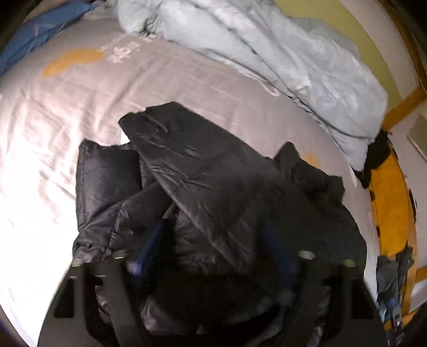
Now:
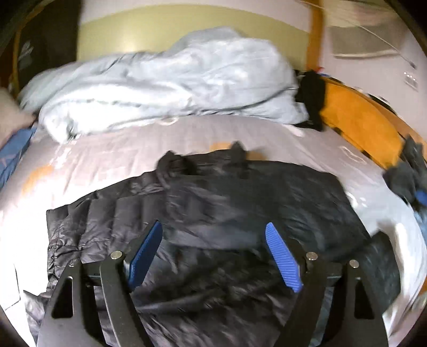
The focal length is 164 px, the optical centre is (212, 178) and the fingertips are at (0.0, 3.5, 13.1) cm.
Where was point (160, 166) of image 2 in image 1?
[288, 163]
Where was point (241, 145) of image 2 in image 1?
[342, 183]
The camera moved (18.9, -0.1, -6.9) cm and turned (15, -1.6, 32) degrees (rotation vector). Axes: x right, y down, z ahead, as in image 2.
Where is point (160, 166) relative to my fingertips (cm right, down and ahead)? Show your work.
In image 1: (288, 163)
Lens distortion: small
With the camera's turn undone = (288, 163) rotated by (-15, 1.6, -32) degrees = (284, 165)
Shift in x = 284 - 160 = 124 px
Pixels from centre = 284 - 212 = 72 px
Depth = (focal length × move right - pixels from centre × move ahead) / shift = (164 × 18.9 - 72 × (-6.9)) / 124 = (3099.6 - (-496.8)) / 124 = 3596.4 / 124 = 29.0 cm
Right of the camera ≈ -9.5 cm
Down from the camera ≈ -2.1 cm
Offset = (right, down, depth) - fingertips = (-9.5, -2.1, 29.0) - (0.0, 3.5, 13.1) = (-9.5, -5.6, 15.9) cm
Would the fingertips close on that exact spot? no
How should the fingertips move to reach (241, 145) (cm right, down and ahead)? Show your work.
In image 1: (342, 183)
Lens distortion: too large to triangulate
Depth ≈ 31.4 cm
Right of the camera = (x - centre x) × depth / focal length = (241 - 212) × 31.4 / 164 = 5.6 cm
Down from the camera = (y - centre y) × depth / focal length = (145 - 178) × 31.4 / 164 = -6.3 cm
Offset = (right, down, depth) - fingertips = (5.6, -6.3, 31.4) - (0.0, 3.5, 13.1) = (5.6, -9.8, 18.3) cm
Would the fingertips close on that exact spot? no
